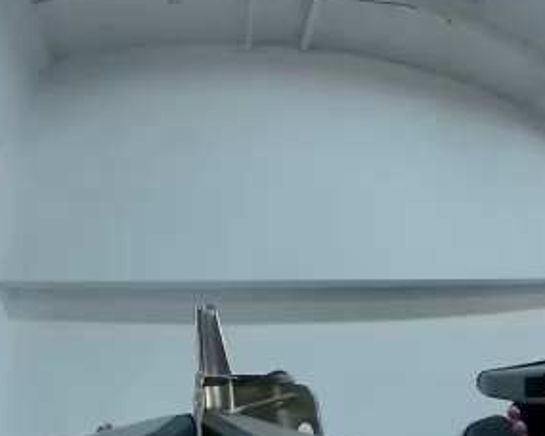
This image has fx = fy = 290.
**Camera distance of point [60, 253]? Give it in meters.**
It's about 1.053 m away.

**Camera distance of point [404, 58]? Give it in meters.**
It's about 2.352 m away.

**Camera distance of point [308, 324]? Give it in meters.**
It's about 1.336 m away.

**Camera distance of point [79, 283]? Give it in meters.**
It's about 1.041 m away.

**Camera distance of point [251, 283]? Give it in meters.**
It's about 1.237 m away.

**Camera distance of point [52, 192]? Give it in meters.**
It's about 1.187 m away.

